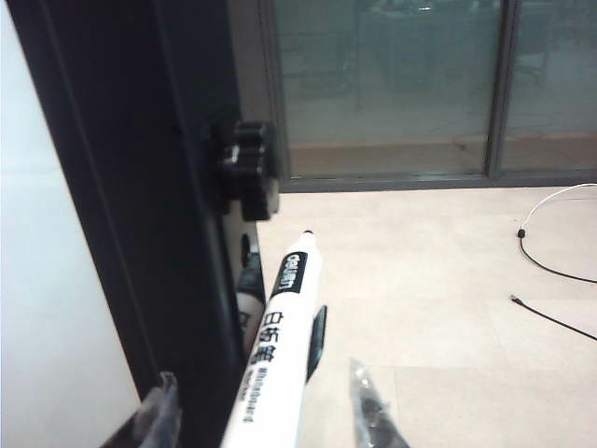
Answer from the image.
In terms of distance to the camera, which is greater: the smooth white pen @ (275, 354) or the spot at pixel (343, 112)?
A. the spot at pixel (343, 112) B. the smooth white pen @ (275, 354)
A

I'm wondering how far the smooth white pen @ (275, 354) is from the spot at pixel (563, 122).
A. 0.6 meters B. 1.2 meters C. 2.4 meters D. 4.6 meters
C

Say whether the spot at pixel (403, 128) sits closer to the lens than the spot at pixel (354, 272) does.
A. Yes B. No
B

